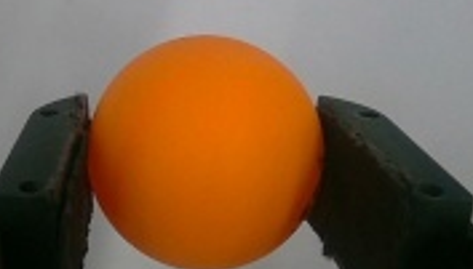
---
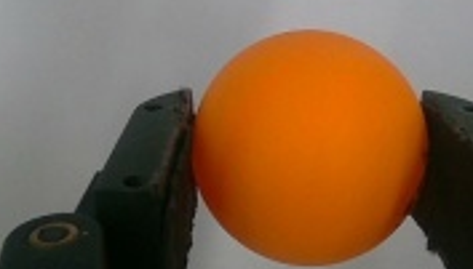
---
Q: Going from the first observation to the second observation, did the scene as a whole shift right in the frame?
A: yes
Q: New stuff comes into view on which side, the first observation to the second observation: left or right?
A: left
